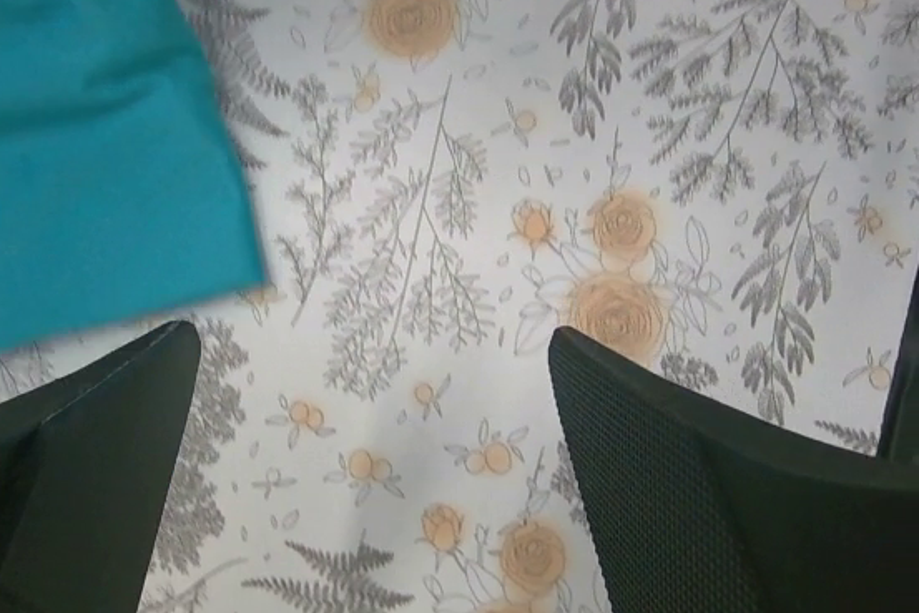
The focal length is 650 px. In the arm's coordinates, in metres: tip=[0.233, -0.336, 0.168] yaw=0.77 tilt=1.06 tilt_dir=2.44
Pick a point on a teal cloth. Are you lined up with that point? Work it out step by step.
Teal cloth: pixel (45, 158)
Spot straight below the gripper: (429, 358)
Error right in the picture ≈ -0.185 m
Error up in the picture ≈ 0.096 m
Picture right, in the arm's axes = (cos(yaw), sin(yaw)) = (cos(0.77), sin(0.77)) = (0.718, 0.696)
Picture up, in the arm's axes = (-sin(yaw), cos(yaw)) = (-0.696, 0.718)
Move = error right · picture right + error up · picture up = -0.185 · (0.718, 0.696) + 0.096 · (-0.696, 0.718) = (-0.200, -0.060) m
Target = tip + move = (0.233, -0.336) + (-0.200, -0.060) = (0.033, -0.396) m
Distance to move = √((-0.200)² + (-0.060)²) = 0.209 m
Lined up (within 0.02 m)? 0.209 ≥ 0.02, so no
